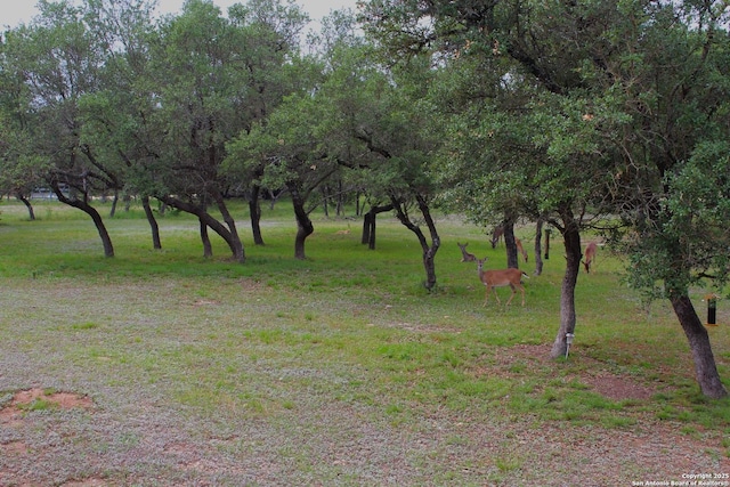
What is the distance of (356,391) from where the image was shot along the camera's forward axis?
320 inches

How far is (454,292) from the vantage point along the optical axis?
17.0 meters

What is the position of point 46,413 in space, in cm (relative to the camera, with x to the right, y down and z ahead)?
(-366, 195, 689)

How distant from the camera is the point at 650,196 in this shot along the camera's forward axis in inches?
288

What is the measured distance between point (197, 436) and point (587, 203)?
5481 mm

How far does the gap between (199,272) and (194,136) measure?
4376 millimetres

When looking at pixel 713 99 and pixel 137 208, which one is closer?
pixel 713 99

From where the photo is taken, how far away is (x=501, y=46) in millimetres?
8227

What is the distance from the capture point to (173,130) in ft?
59.8

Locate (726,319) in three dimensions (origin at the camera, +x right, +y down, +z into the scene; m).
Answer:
(8.48, 1.79, 14.10)

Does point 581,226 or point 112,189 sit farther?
point 112,189

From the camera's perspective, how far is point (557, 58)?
8.79m

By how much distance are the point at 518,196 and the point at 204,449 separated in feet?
15.5

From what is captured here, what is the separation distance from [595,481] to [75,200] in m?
19.6

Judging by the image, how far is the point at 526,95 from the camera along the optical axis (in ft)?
30.1

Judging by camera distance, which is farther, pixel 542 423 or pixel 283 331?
pixel 283 331

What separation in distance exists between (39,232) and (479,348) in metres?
30.3

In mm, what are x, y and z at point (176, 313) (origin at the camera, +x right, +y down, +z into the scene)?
(-4158, 1533, 13227)

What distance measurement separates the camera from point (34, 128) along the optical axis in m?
18.3

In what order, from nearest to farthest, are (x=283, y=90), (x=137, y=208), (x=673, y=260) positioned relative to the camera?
(x=673, y=260)
(x=283, y=90)
(x=137, y=208)

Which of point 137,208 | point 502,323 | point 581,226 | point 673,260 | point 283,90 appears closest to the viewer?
point 673,260

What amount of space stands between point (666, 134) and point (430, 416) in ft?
14.7

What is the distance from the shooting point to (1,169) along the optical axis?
16.4 meters
